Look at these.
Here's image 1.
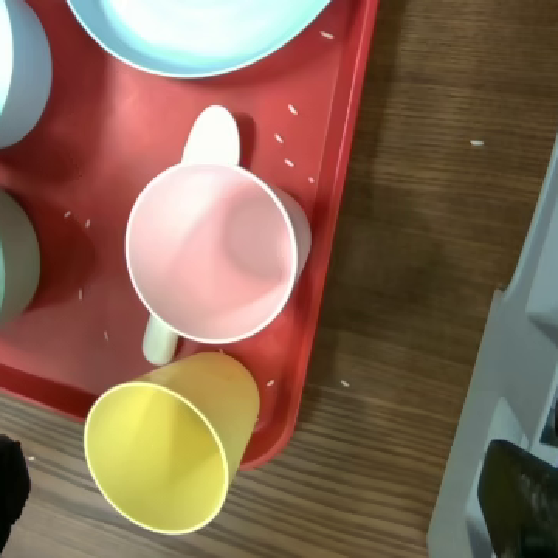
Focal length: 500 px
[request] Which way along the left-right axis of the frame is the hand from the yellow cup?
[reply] right
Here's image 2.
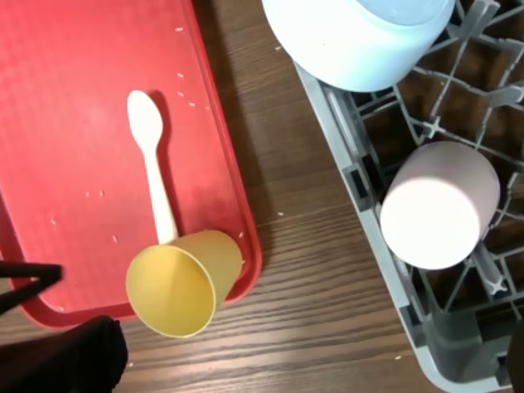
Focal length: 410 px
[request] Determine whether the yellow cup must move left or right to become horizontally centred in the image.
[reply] right
